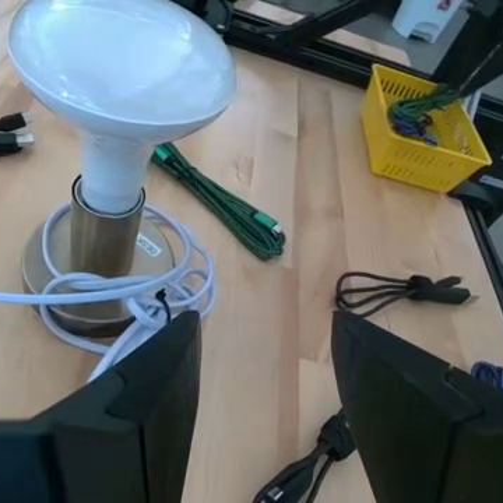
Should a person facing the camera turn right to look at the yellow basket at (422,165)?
no

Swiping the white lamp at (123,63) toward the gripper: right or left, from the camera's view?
right

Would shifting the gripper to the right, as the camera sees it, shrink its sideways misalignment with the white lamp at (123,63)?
no

